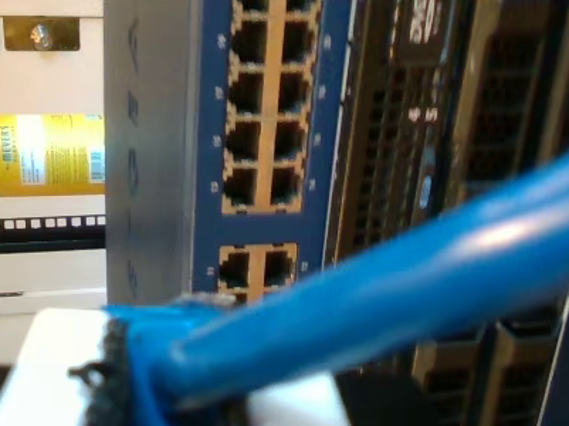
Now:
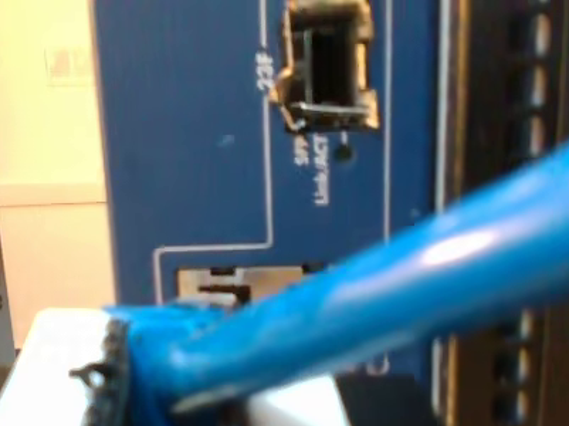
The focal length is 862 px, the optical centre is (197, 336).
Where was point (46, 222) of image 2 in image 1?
out of view
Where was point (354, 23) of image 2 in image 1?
out of view
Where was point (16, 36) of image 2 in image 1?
out of view
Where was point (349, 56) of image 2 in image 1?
out of view
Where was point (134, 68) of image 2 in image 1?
out of view
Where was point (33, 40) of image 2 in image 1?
out of view
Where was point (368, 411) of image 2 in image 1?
on the gripper
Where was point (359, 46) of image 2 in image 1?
out of view
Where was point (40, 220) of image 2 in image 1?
out of view
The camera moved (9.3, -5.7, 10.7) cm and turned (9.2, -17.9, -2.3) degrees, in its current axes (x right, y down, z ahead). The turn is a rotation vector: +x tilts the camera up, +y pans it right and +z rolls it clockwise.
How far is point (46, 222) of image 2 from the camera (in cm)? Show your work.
Match in image 1: out of view, so can't triangulate
Estimated depth ≈ 210.6 cm
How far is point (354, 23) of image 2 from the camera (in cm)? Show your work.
Match in image 1: out of view, so can't triangulate
Estimated depth ≈ 11.3 cm
